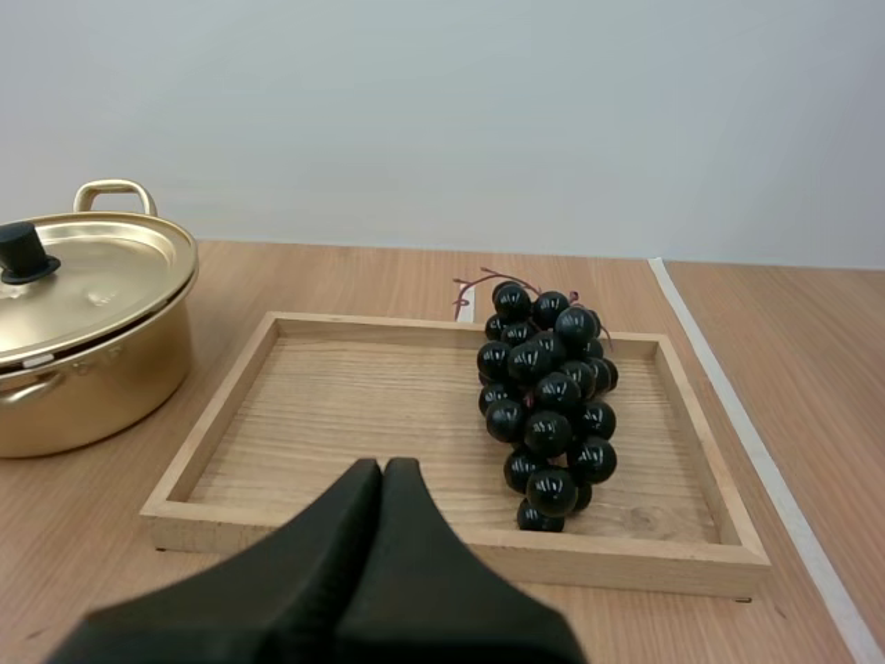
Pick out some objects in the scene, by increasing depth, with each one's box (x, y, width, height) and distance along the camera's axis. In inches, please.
gold pot with lid: [0, 180, 198, 278], 9.8 in
black grape bunch: [477, 279, 141, 254], 10.0 in
wooden tray: [141, 313, 628, 285], 12.2 in

